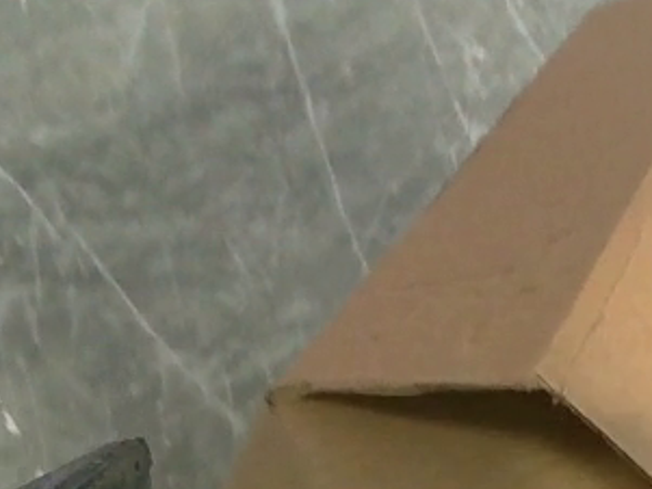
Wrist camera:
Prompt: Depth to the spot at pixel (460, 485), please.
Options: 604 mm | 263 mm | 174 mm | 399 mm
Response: 174 mm

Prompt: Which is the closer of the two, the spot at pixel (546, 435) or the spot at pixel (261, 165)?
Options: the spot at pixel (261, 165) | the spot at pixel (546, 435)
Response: the spot at pixel (546, 435)

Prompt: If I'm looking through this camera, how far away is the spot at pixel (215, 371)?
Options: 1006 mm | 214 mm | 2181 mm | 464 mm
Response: 464 mm

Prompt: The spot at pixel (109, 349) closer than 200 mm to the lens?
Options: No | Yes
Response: No

